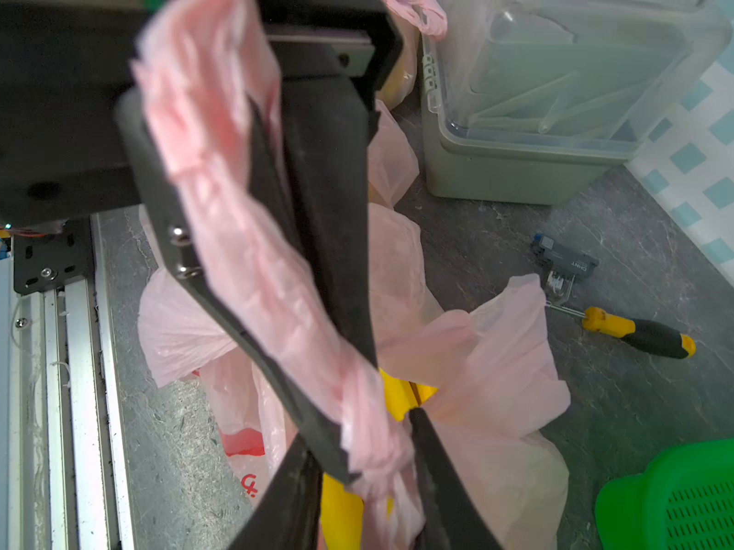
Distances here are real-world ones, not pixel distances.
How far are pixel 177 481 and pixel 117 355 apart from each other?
0.13 m

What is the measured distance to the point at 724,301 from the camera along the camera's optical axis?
1.321 feet

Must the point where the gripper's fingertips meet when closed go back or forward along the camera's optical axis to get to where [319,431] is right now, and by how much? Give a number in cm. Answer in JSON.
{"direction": "back", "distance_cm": 2.9}

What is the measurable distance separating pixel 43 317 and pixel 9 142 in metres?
0.39

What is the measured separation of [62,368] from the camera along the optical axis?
0.30 m

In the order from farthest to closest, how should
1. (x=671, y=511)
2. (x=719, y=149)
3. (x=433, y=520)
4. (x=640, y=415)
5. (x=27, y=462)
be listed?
(x=719, y=149), (x=640, y=415), (x=27, y=462), (x=671, y=511), (x=433, y=520)

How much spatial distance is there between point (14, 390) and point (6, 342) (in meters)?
0.05

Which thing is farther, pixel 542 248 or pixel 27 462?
pixel 542 248

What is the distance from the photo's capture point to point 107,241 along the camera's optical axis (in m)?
0.35

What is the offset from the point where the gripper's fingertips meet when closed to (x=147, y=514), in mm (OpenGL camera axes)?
(-188, -144, -169)

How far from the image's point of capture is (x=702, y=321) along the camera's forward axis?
0.39 metres

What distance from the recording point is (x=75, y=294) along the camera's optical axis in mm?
328

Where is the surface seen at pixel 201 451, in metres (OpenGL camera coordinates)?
(-0.154, -0.152, -0.287)

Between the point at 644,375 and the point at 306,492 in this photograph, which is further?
the point at 644,375

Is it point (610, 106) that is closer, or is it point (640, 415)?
point (610, 106)

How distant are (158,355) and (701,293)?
0.59 metres

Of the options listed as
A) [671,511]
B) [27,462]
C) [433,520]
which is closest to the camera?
[433,520]

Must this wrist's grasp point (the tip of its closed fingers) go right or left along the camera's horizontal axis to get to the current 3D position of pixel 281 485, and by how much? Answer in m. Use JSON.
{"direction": "left", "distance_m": 0.017}

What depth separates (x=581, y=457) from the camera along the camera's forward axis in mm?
316

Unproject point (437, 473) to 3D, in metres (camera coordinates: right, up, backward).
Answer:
(0.016, -0.042, -0.071)

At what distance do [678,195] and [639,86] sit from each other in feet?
0.99

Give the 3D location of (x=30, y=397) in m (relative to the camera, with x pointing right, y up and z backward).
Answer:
(-0.319, -0.108, -0.287)

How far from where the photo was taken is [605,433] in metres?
0.33

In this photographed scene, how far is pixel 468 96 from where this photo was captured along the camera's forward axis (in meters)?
0.29

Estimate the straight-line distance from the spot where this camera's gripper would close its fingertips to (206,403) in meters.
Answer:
0.27

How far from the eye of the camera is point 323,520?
0.347 ft

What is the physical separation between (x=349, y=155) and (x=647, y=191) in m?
0.58
